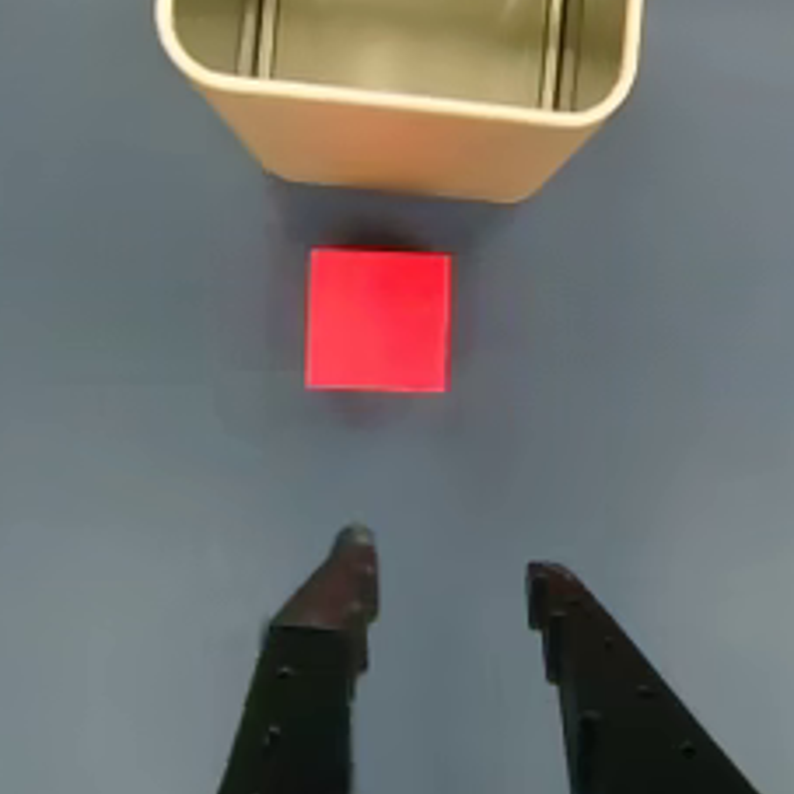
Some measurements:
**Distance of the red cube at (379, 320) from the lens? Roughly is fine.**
20cm.

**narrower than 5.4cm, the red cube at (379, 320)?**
Yes.

